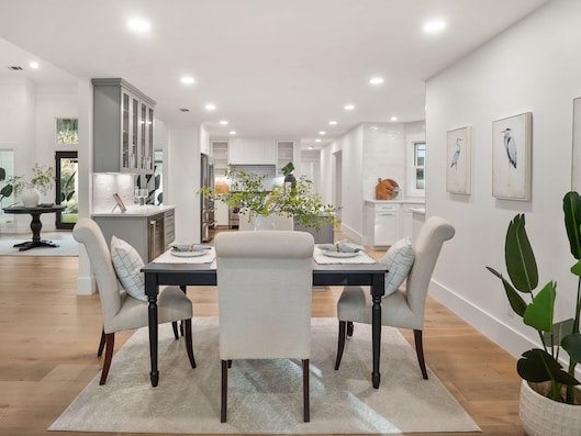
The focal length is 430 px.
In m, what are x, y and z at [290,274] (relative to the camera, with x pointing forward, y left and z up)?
(2.21, 0.00, -0.29)

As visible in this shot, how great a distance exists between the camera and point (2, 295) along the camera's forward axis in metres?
4.65

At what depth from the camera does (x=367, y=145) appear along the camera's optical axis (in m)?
8.30

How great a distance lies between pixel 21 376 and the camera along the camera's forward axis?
8.89 ft

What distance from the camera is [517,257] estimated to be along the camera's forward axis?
84.3 inches

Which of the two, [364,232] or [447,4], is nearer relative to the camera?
[447,4]

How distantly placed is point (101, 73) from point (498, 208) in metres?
4.10

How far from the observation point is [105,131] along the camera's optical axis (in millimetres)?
4766

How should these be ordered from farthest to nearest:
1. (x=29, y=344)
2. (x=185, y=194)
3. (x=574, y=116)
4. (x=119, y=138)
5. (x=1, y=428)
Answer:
(x=185, y=194)
(x=119, y=138)
(x=29, y=344)
(x=574, y=116)
(x=1, y=428)

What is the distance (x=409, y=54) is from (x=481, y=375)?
2.78 m

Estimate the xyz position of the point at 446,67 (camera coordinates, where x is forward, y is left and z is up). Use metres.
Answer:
(4.44, -1.58, 1.53)

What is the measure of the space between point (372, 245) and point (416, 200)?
3.89 ft

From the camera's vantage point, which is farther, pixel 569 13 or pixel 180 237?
pixel 180 237

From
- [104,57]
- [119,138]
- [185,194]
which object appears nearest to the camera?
[104,57]

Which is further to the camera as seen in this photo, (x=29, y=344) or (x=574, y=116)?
(x=29, y=344)

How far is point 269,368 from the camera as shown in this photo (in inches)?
114

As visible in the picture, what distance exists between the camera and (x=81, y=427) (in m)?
2.14

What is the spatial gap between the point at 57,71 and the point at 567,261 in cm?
1014

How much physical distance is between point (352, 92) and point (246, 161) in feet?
18.2

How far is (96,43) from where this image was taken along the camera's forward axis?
11.8ft

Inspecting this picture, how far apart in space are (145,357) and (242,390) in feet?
2.90

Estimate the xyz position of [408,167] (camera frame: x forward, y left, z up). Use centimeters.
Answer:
(838, -225, 97)

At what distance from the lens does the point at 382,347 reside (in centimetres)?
334
